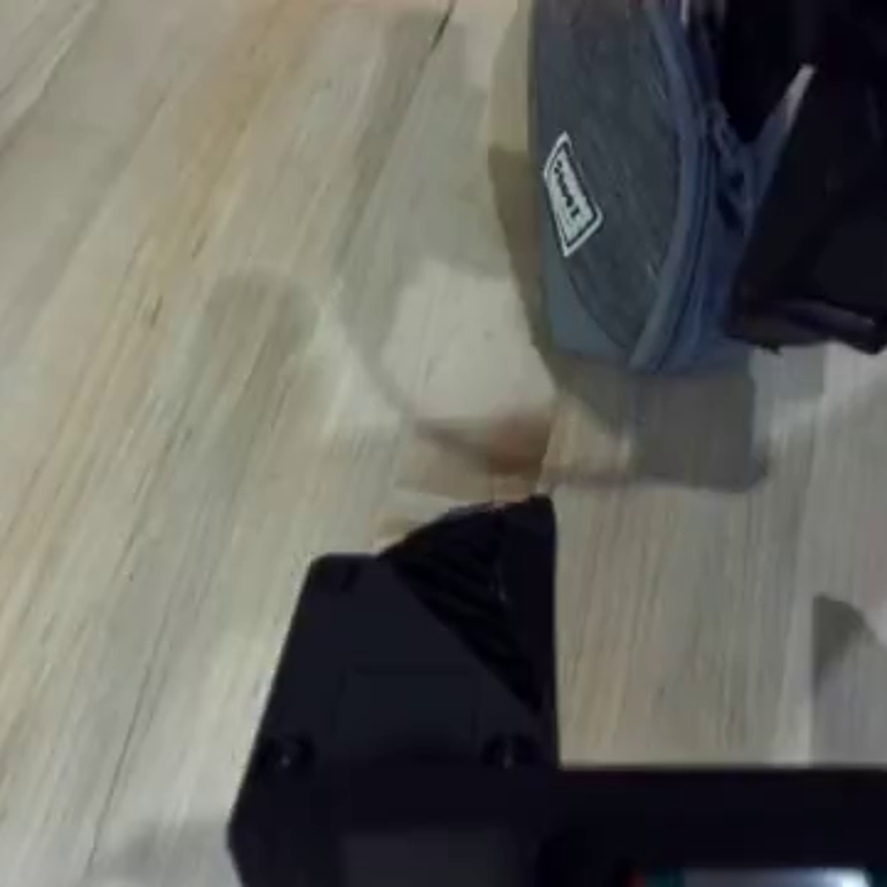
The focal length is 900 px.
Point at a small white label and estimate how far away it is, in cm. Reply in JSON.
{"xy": [575, 210], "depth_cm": 29.8}
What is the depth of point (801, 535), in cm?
30.5
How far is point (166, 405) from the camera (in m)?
0.30
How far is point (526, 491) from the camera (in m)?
0.30
